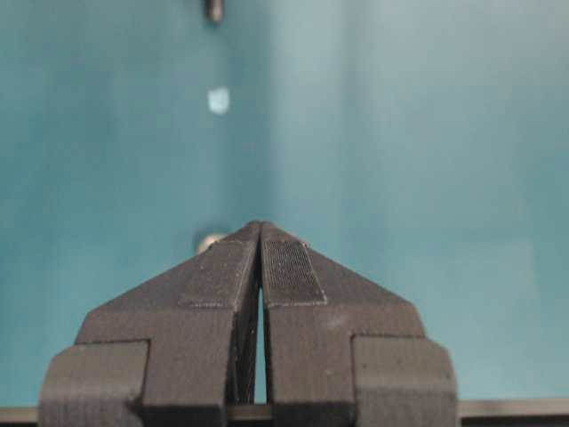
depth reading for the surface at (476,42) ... 32.4 cm
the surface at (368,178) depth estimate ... 31.0 cm
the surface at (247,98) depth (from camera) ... 31.0 cm
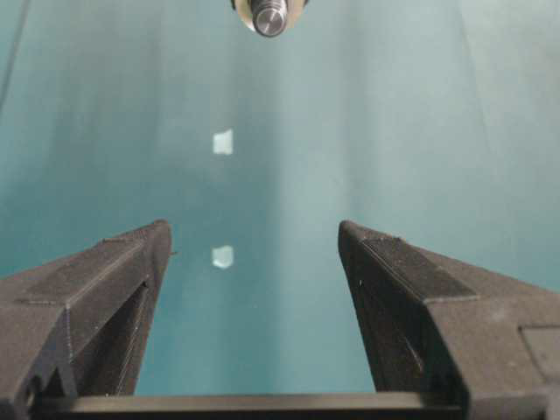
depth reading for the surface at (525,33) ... 37.5 cm
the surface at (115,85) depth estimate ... 32.9 cm
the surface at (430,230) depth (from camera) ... 30.6 cm
